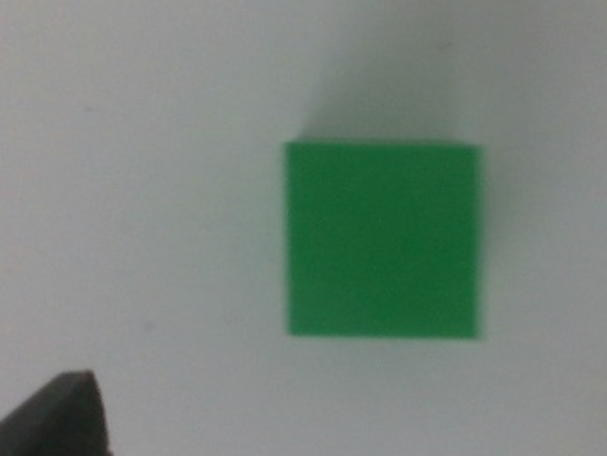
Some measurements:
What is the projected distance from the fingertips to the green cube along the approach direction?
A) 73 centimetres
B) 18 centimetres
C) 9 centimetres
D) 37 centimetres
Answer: C) 9 centimetres
